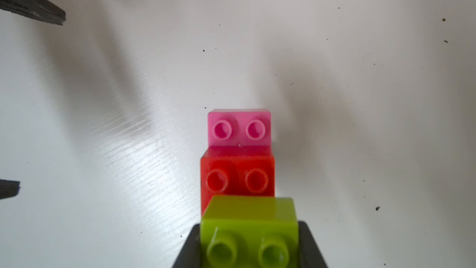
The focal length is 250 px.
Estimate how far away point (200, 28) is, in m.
0.22
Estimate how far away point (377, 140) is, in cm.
22.1
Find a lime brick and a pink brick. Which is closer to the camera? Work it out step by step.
Lime brick: at (248, 226), depth: about 7.9 cm
Pink brick: at (235, 128), depth: about 11.5 cm
Compare the depths: 7.9 < 11.5
Closer: lime brick
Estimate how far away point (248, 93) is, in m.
0.22
